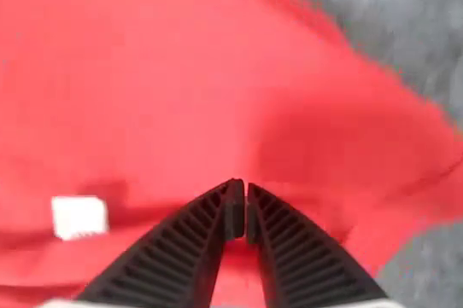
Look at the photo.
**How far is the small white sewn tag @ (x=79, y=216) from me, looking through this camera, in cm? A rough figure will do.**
17 cm

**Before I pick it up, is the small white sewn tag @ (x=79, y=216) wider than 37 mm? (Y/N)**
N

